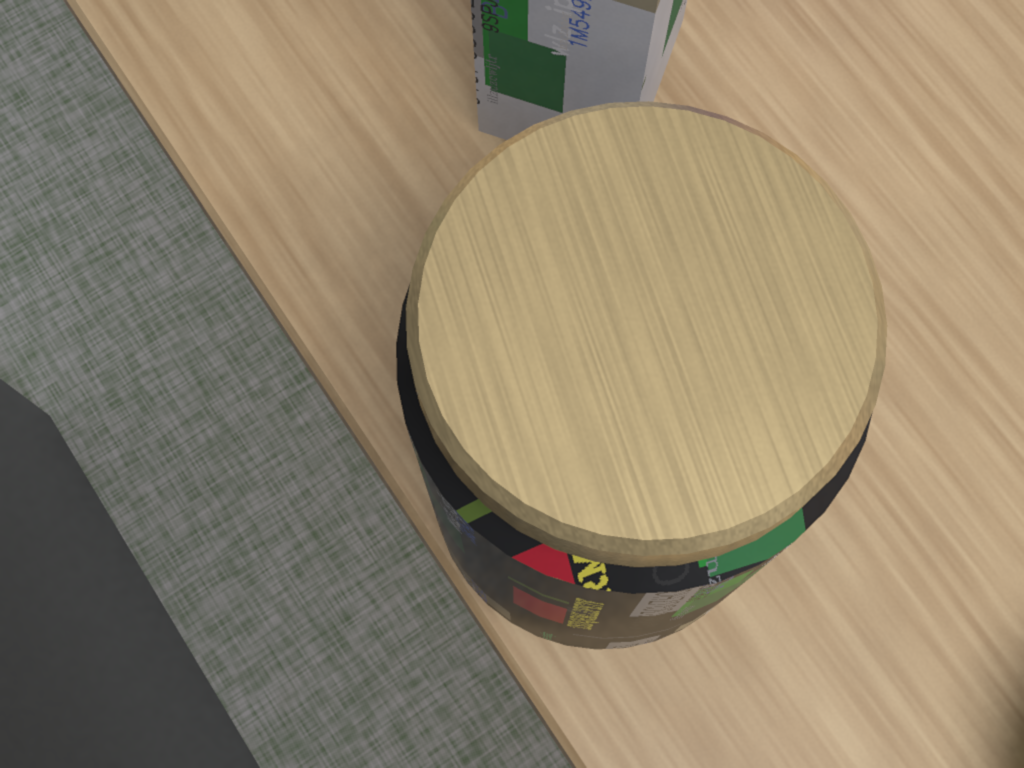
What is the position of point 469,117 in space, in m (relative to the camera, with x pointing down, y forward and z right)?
(-0.072, 0.349, -0.011)

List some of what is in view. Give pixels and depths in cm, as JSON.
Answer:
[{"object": "jar", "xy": [635, 366], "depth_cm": 19.6}]

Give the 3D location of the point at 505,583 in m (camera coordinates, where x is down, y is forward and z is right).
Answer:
(0.037, 0.243, -0.001)

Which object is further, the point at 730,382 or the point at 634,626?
the point at 634,626

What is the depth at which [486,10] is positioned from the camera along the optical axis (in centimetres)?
29.0

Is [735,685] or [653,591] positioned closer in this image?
[653,591]

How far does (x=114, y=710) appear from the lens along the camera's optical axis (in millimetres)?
741

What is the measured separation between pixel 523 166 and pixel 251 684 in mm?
935

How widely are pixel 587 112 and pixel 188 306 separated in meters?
1.00

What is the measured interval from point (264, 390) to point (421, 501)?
84.5 cm

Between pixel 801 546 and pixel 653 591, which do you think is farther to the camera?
pixel 801 546

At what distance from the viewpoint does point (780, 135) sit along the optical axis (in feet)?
1.14

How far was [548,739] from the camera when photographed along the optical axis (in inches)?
41.59

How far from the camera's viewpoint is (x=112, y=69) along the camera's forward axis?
35.7 centimetres

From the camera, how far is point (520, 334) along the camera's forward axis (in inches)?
7.77

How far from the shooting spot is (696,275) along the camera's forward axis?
0.656 ft

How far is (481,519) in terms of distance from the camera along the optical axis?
0.21m
